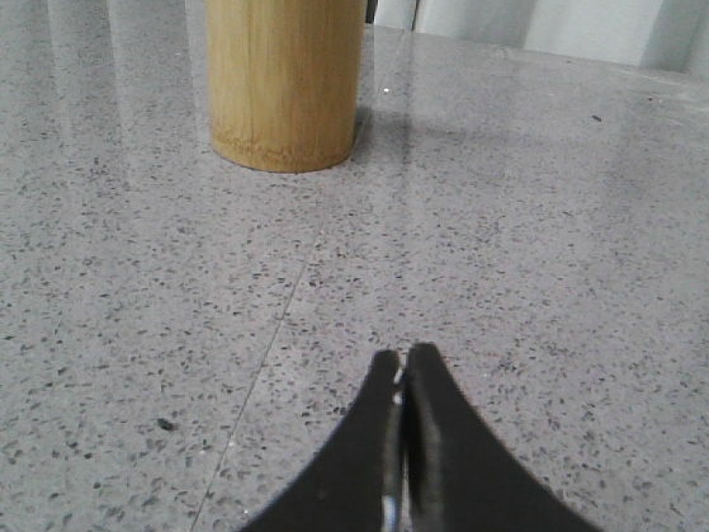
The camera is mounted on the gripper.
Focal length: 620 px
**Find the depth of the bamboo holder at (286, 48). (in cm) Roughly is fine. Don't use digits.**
twenty-nine centimetres

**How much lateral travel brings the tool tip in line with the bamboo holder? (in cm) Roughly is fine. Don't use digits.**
left by six centimetres

